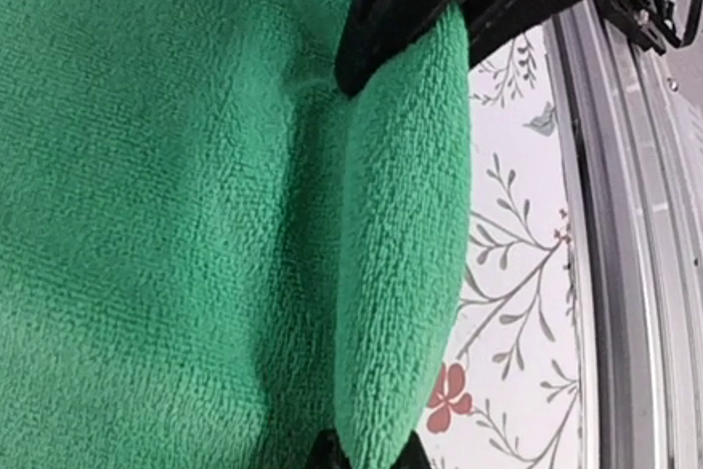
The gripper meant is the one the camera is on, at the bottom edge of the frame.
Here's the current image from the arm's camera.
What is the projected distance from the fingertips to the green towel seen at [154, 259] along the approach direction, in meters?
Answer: 0.015 m.
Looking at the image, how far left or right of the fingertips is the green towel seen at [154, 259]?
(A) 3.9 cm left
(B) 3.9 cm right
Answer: (A) 3.9 cm left
